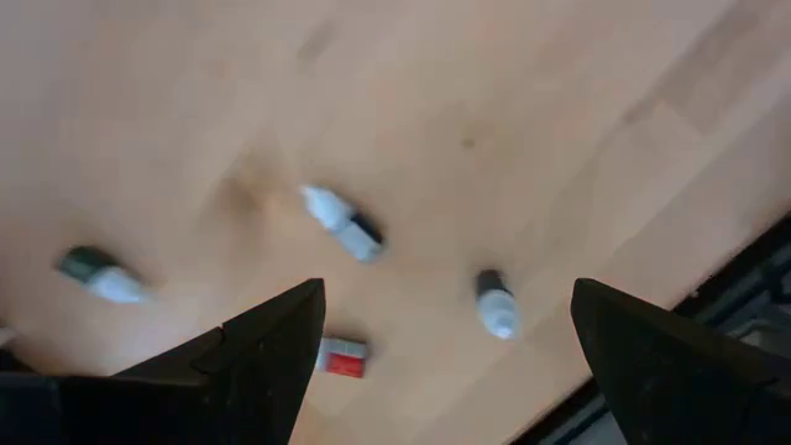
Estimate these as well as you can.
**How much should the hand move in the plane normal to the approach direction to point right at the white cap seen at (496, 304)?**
1 in to the right, 2 in down.

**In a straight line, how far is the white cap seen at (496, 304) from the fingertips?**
4 in.

